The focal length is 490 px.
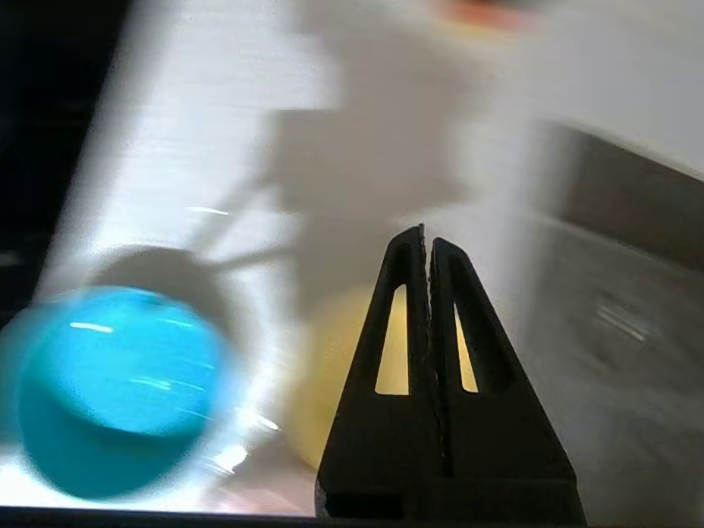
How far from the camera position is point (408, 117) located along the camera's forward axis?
336 mm

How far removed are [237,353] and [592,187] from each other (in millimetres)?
283

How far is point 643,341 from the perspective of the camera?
1.239ft

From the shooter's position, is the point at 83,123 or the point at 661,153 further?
the point at 661,153

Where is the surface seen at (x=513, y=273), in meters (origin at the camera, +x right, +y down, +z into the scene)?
(0.116, 0.007, 0.349)

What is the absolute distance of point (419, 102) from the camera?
338 mm

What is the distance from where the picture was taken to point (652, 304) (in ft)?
1.243

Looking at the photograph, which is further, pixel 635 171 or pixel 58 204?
pixel 635 171

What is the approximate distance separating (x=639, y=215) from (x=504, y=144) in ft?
0.417

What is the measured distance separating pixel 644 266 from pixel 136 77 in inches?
15.12

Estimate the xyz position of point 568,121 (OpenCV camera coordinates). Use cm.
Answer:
(16.0, -10.5, 35.9)

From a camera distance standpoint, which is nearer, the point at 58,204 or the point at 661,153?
the point at 58,204

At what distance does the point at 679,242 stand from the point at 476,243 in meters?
0.181

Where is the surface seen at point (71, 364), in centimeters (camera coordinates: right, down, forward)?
(-16.0, 5.8, 28.8)

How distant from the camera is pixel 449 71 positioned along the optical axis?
0.342 m

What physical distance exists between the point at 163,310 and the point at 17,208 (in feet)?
0.332

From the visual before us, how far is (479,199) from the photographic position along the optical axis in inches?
13.58

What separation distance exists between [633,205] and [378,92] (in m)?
0.216

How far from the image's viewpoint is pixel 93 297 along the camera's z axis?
288 mm

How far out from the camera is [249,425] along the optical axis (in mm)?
318

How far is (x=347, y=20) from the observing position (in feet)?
1.079
